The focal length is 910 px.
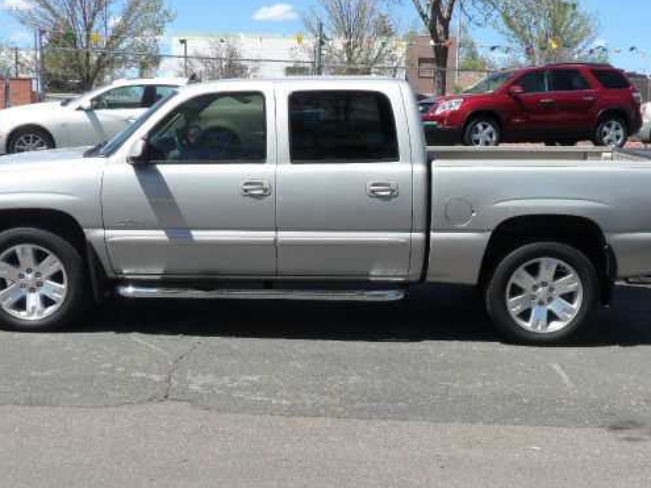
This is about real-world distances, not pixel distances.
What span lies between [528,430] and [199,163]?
120 inches

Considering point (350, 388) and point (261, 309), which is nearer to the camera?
point (350, 388)

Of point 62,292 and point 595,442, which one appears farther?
point 62,292

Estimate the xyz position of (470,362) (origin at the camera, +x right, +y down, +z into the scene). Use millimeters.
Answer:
(1013, 829, 6337)

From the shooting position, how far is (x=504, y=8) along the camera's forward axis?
26.5 metres

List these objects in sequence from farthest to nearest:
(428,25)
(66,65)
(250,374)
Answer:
(66,65), (428,25), (250,374)

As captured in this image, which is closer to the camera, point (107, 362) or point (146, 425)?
point (146, 425)

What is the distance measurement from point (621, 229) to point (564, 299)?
0.65 meters

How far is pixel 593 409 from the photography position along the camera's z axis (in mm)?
5448

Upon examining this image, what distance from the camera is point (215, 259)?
667cm

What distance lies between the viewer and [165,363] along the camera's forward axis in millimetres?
6136

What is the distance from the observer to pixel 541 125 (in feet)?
52.1

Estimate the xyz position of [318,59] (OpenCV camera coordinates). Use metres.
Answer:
(-0.13, -3.67, 18.10)

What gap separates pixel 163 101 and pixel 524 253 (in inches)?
115

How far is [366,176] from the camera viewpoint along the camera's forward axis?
655 cm

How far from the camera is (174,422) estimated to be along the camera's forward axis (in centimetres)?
508

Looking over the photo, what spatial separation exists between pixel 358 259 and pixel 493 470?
2.42 m

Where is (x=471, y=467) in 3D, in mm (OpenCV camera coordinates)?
(736, 1127, 4554)

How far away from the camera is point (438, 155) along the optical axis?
790cm

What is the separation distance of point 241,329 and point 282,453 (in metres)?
2.46

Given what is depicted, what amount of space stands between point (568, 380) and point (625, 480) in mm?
1601

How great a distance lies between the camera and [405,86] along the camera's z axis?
6.81 meters

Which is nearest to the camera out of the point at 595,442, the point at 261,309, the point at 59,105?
the point at 595,442
